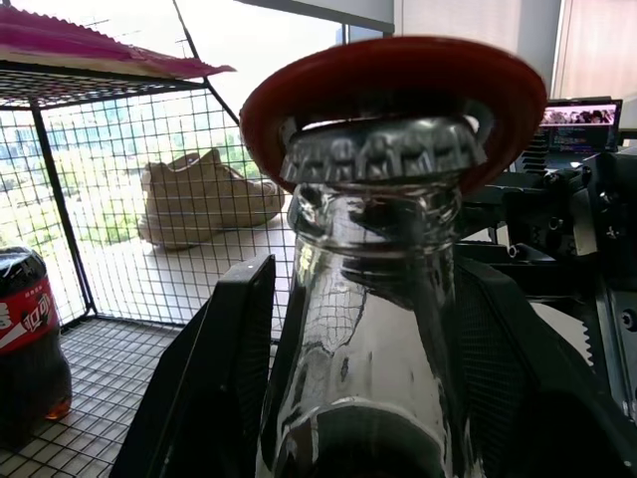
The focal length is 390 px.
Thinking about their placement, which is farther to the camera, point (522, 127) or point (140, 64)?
point (140, 64)

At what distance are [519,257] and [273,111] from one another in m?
0.112

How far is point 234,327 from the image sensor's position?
0.069m

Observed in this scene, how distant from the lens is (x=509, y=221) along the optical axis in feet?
0.474

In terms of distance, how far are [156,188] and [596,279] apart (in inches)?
20.48

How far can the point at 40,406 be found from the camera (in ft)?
0.763

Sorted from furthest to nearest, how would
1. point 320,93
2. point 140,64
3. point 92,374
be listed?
point 92,374
point 140,64
point 320,93

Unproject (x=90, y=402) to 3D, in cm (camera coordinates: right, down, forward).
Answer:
(-15.8, 11.3, 26.8)

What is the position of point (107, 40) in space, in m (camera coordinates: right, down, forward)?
(-0.096, -0.090, 0.177)

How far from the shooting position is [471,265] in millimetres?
97

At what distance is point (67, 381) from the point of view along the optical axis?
0.252 meters

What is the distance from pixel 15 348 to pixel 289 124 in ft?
0.764

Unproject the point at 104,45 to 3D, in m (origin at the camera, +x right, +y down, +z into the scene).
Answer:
(-0.095, -0.085, 0.173)

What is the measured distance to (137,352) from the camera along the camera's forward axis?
0.324 meters

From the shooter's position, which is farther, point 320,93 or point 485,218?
point 485,218

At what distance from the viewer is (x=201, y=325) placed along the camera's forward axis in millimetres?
69

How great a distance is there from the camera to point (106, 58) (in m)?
0.174

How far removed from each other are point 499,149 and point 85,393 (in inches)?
12.26

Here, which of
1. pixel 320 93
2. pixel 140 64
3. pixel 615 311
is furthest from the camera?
pixel 140 64

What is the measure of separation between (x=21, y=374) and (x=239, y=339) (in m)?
0.225

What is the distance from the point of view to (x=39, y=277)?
8.92 inches

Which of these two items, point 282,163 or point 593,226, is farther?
point 593,226

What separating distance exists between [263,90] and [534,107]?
44 mm
